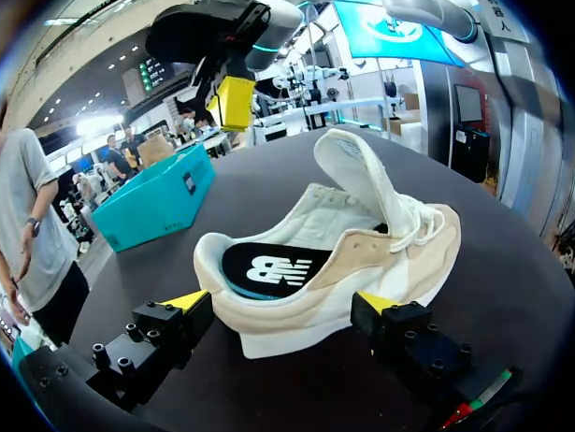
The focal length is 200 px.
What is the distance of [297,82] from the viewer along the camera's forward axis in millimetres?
2127

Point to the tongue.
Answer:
[360,172]

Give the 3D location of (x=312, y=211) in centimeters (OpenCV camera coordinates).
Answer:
(2.2, -0.4, 17.5)

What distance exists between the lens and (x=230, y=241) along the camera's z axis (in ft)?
0.525

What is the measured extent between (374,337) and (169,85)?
24.363 ft

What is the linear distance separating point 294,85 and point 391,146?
2.183m

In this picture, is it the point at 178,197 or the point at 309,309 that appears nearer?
the point at 309,309

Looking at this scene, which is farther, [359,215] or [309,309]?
[359,215]

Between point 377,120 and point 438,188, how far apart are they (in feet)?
12.800

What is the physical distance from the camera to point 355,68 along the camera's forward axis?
3310 mm

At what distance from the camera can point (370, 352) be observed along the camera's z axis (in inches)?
5.44

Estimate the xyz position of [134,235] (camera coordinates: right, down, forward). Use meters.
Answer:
(-0.395, 0.048, 0.397)

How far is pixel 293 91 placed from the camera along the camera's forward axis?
226.2 centimetres

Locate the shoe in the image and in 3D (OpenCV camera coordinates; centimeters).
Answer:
(360, 261), at (4.7, 2.9, 11.8)

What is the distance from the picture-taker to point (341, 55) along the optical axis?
3.545 meters

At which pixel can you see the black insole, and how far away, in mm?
(266, 268), 150 mm

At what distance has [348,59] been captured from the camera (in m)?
3.386

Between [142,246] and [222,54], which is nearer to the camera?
[222,54]

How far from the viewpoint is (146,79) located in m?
4.117

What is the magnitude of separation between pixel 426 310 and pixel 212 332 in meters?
0.220
